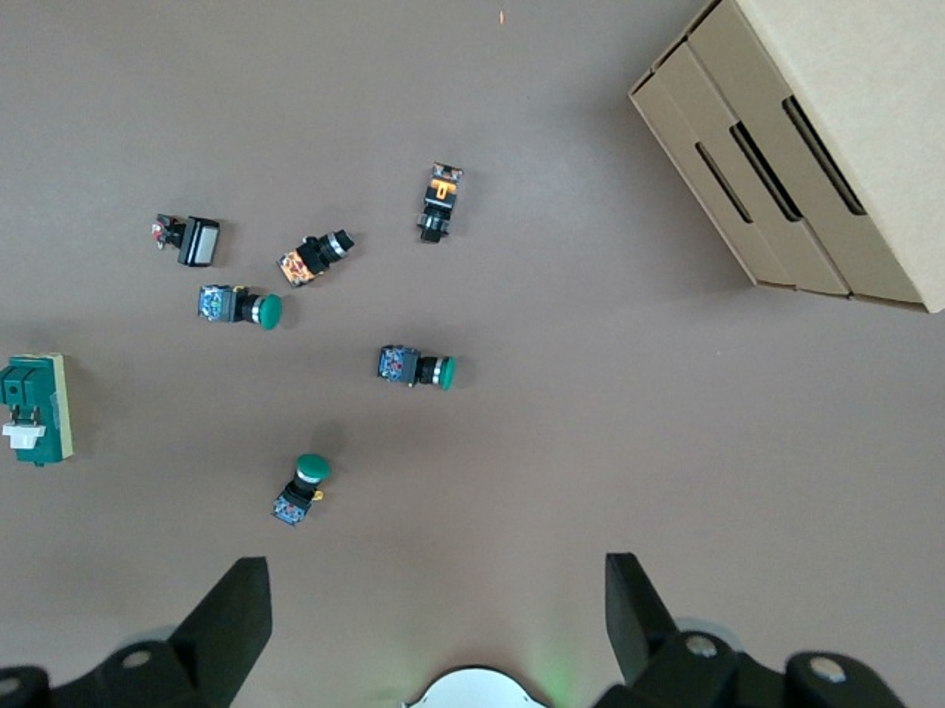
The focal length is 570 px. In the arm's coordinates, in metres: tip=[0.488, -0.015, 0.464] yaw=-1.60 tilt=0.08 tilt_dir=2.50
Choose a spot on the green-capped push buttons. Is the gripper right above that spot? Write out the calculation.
Green-capped push buttons: pixel (433, 369)
Where the gripper would land: (482, 332)
Offset right in the image ≈ -0.051 m
Offset up in the image ≈ -0.036 m
Image right, in the arm's axes = (cos(yaw), sin(yaw)) = (cos(-1.60), sin(-1.60)) = (-0.029, -1.000)
Image up, in the arm's axes = (-sin(yaw), cos(yaw)) = (1.000, -0.029)
Move = offset right × image right + offset up × image up = -0.051 × (-0.029, -1.000) + (-0.036) × (1.000, -0.029) = (-0.035, 0.052) m
Target = tip + move = (0.488, -0.015) + (-0.035, 0.052) = (0.453, 0.037) m
Length of the move = √((-0.035)² + 0.052²) = 0.063 m
Lined up (within 0.02 m)? 0.063 ≥ 0.02, so no
